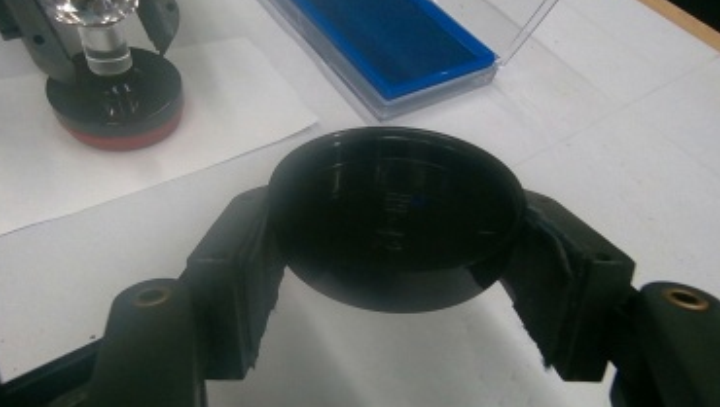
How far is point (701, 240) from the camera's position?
0.212 m

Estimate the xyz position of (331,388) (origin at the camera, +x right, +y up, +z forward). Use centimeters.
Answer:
(-0.9, -6.1, 13.8)

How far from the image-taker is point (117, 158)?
17.6 centimetres

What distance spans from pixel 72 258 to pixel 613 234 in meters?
0.230

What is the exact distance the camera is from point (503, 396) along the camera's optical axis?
147 millimetres

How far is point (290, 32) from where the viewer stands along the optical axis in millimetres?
249

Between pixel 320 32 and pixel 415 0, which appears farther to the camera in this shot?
pixel 415 0

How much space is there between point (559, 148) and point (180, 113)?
7.72 inches

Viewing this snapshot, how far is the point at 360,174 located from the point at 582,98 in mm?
229

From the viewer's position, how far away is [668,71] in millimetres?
311

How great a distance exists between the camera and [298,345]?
144 millimetres

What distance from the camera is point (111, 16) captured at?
147mm

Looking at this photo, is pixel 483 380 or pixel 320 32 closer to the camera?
pixel 483 380

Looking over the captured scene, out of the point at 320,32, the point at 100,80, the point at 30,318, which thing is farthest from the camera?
the point at 320,32

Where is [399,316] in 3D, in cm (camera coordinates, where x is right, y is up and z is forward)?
(1.5, -4.2, 15.8)

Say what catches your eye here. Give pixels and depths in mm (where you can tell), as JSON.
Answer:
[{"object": "black round lid", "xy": [392, 215]}, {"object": "paper", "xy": [4, 158], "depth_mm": 166}]

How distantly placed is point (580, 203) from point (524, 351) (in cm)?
9.0

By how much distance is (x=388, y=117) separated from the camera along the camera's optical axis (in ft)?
0.718
